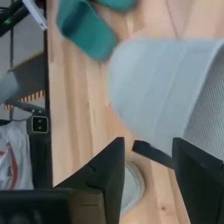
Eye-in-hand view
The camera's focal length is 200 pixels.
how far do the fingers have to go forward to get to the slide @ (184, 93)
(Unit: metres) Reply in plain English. The forward offset of the slide @ (184, 93) from the gripper's fingertips along the approach axis is 0.052 metres.
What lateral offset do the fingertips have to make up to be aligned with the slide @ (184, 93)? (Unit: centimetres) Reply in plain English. To be in line with the slide @ (184, 93), the fingertips should slide 2.8 centimetres to the right.
